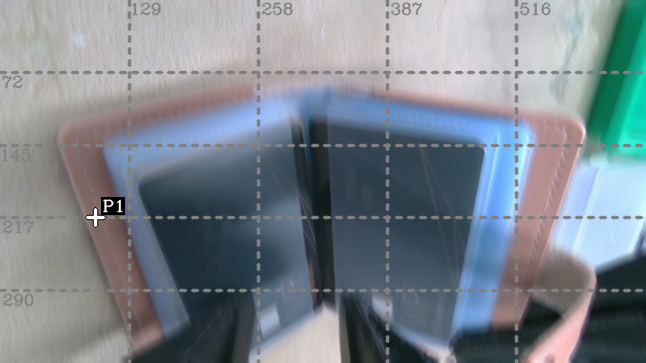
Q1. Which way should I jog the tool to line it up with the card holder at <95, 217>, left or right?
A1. Left.

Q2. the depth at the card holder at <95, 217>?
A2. ~118 millimeters.

